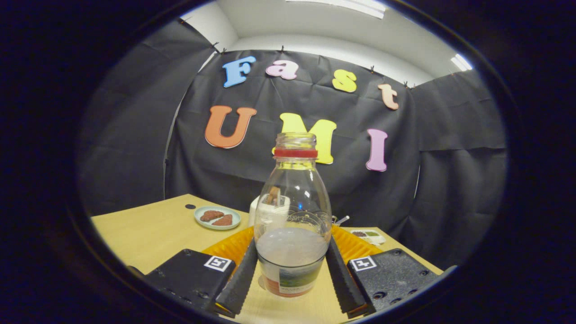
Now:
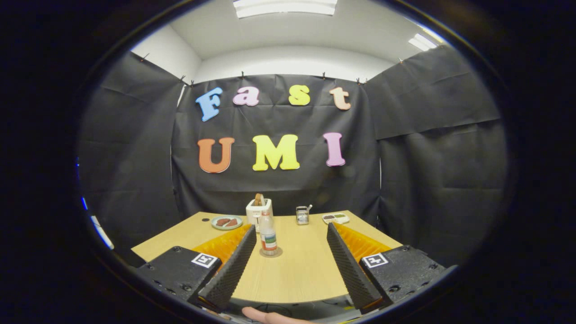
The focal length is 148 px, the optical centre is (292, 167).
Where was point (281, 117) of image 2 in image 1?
[319, 98]
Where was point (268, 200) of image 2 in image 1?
[285, 199]
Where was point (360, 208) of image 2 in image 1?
[386, 225]
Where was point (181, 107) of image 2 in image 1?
[204, 70]
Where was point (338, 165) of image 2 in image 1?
[378, 171]
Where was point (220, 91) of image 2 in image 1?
[253, 59]
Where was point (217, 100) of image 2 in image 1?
[247, 68]
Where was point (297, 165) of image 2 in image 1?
[329, 160]
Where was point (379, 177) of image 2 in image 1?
[413, 194]
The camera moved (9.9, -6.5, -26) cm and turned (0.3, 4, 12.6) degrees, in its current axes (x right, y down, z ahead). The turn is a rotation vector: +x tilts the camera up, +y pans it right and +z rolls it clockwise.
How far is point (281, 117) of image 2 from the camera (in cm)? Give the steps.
In image 1: (319, 98)
Lens distortion: too large to triangulate
Depth ~ 108.6 cm
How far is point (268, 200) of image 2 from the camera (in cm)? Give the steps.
In image 1: (285, 199)
Lens distortion: too large to triangulate
Depth ~ 78.8 cm
